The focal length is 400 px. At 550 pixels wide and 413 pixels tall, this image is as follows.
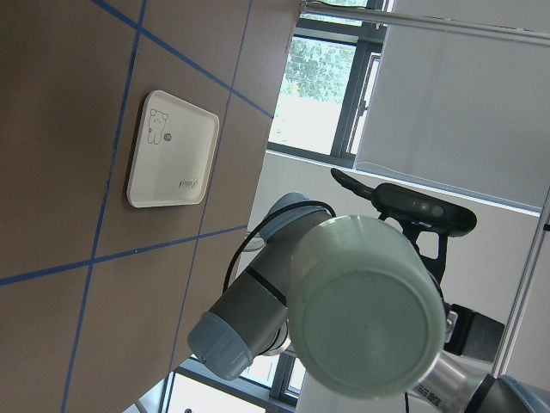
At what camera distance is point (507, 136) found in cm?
223.2

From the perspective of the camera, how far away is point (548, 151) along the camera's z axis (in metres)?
2.181

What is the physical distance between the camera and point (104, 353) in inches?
31.31

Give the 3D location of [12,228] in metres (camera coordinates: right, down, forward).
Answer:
(-0.343, 0.027, 0.520)

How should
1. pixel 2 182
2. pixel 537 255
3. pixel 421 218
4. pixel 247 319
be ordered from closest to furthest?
pixel 421 218 < pixel 247 319 < pixel 2 182 < pixel 537 255

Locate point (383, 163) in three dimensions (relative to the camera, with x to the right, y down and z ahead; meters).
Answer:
(0.664, -0.275, 2.438)

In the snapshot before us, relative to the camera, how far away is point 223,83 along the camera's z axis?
3.200ft

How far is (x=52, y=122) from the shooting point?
1.758 ft

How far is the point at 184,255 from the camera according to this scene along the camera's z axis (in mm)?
1016

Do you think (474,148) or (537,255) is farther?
(474,148)

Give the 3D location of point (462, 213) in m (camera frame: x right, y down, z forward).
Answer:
(0.156, 0.005, 0.331)

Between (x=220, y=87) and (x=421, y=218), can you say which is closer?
(x=421, y=218)

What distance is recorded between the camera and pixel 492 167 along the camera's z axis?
2263mm

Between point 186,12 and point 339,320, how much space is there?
717 millimetres

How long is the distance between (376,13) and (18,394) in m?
1.354

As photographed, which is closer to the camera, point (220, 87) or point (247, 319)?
point (247, 319)

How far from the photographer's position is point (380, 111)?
2.424 meters

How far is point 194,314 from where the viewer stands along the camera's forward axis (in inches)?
46.62

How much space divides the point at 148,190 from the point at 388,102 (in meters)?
1.962

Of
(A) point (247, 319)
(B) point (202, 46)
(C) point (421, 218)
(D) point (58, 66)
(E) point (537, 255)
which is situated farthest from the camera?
(E) point (537, 255)

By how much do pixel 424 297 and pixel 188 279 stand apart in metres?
0.939

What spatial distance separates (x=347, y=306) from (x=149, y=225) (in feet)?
2.248

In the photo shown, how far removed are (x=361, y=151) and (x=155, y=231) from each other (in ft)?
6.047
